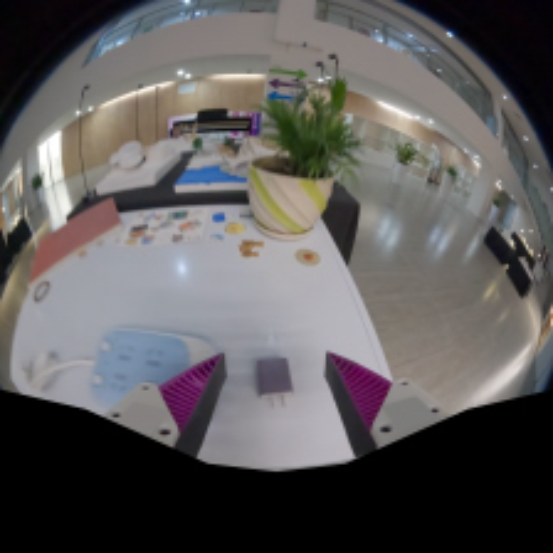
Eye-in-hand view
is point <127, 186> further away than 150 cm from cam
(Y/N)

N.

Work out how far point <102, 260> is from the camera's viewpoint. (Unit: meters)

0.359 m.

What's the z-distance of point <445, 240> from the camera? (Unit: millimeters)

2543 mm.

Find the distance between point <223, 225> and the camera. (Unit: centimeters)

48.8 cm.

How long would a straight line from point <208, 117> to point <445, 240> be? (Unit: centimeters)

433.7 cm.

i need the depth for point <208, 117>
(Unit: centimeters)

275.7 cm.

